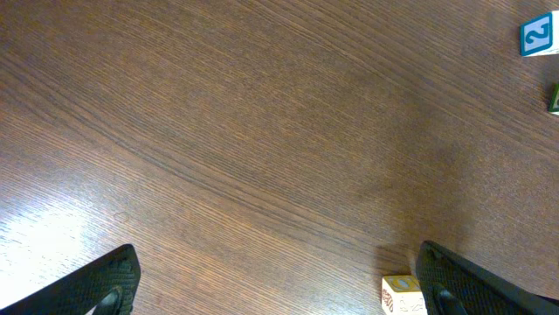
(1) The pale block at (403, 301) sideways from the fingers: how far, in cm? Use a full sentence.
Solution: The left/right displacement of the pale block at (403, 301) relative to the tool tip is 10.6 centimeters right.
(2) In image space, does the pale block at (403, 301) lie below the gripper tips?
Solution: Yes.
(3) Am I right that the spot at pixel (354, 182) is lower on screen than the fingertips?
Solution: No.
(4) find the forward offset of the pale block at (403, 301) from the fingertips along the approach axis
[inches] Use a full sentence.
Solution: The forward offset of the pale block at (403, 301) from the gripper's fingertips along the approach axis is 3.7 inches.
